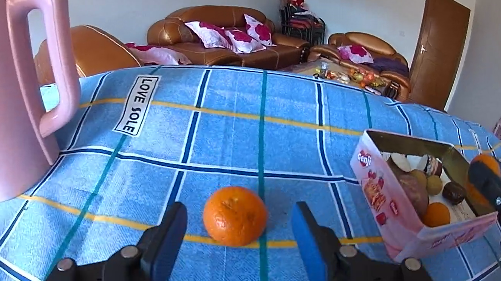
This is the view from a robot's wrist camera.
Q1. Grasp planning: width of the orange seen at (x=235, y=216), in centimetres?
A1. roughly 4.8 cm

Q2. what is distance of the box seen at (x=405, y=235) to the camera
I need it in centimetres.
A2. About 14.3 cm from the camera.

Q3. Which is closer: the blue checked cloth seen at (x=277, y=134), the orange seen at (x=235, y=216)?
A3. The orange, by the look of it.

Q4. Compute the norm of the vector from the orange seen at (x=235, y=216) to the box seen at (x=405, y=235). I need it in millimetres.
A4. Somewhere around 142 mm.

